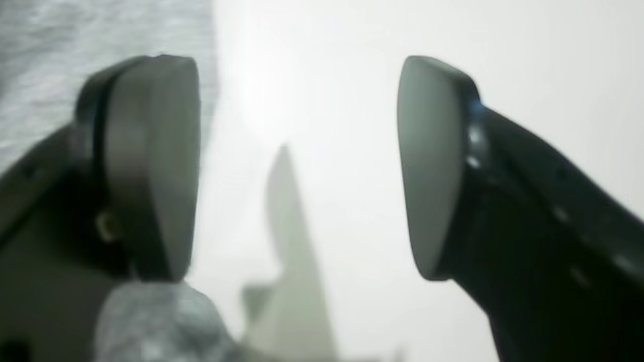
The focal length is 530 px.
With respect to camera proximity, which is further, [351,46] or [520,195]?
[351,46]

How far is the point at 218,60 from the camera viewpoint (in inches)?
7.12

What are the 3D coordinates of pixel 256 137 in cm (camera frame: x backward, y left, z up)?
(-18.5, 2.3, 1.6)

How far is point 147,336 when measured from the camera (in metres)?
0.178

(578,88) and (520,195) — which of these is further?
(578,88)

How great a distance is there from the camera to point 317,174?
0.631 feet

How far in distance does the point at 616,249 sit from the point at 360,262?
0.462 ft

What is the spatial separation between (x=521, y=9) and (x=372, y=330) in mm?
146

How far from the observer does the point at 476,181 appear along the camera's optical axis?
0.262 ft

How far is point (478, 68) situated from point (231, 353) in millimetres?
144

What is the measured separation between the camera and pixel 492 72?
21.4 centimetres

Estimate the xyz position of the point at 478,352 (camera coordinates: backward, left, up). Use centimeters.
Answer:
(-21.3, -6.1, -6.6)

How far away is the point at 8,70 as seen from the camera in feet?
0.559

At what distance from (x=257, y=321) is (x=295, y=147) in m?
0.061

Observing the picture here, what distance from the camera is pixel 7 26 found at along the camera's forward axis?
0.549ft

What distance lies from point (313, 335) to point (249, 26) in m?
0.112

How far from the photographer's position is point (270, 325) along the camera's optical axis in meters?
0.188

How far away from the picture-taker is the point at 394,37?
0.200 m

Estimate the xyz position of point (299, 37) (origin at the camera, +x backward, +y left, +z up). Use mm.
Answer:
(-189, 8, 53)

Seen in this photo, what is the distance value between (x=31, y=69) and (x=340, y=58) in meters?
0.106
